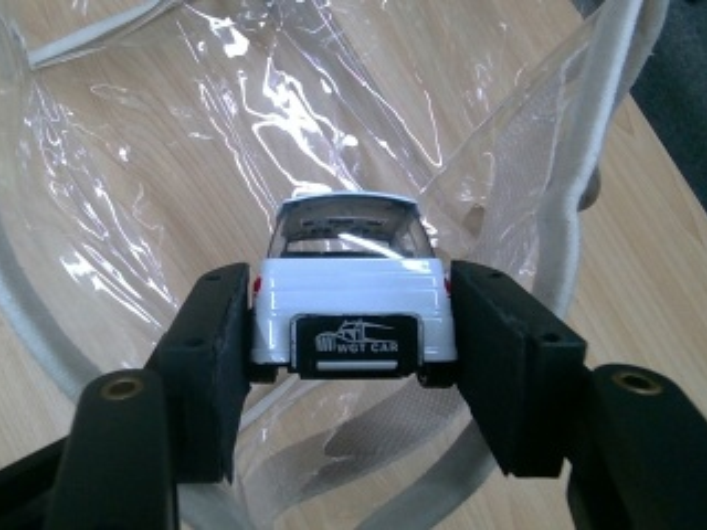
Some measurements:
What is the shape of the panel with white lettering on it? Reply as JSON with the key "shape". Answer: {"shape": "rectangular"}
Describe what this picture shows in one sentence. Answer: A black gripper holds a white toy car, seen from behind, above a clear plastic item with pale edging on a light wooden surface.
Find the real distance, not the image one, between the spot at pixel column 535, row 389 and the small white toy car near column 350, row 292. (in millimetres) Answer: approx. 36 millimetres
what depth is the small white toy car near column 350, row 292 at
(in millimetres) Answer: approx. 92 millimetres
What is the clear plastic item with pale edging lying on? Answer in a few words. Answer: A light wooden surface
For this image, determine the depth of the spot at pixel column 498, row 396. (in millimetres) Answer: approx. 79 millimetres
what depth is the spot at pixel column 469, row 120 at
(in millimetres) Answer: approx. 329 millimetres
